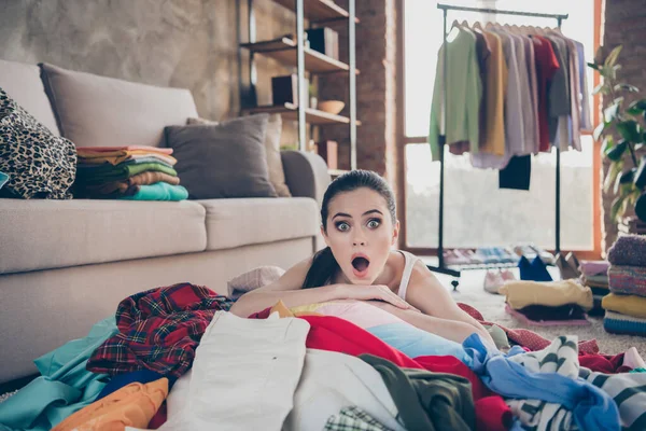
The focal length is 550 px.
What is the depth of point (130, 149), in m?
2.012
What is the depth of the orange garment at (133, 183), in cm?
198.1
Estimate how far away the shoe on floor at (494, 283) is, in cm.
295.5
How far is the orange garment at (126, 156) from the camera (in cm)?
198.6
